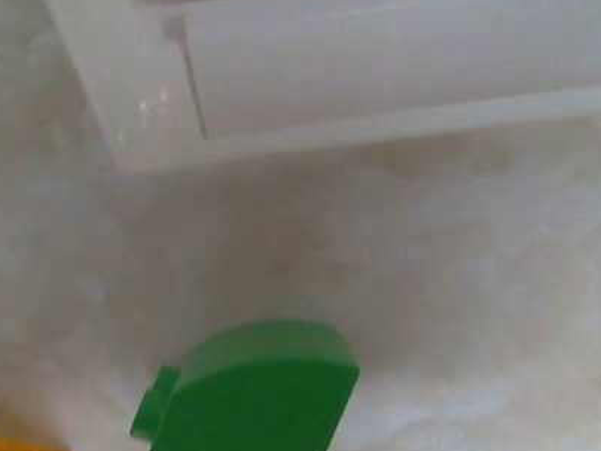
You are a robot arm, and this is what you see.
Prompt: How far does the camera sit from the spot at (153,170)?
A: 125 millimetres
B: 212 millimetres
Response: A

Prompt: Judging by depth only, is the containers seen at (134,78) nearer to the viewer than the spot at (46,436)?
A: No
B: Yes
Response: B

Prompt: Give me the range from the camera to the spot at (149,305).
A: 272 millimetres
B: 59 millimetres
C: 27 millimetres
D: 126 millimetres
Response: D

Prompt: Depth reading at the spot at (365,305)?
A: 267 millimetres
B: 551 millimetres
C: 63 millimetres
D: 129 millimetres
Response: D

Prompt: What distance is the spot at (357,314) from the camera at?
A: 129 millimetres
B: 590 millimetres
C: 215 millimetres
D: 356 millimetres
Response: A

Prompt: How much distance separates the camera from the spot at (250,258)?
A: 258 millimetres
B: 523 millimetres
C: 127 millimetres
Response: C

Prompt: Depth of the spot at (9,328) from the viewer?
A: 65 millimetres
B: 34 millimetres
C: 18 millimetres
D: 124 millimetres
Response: D

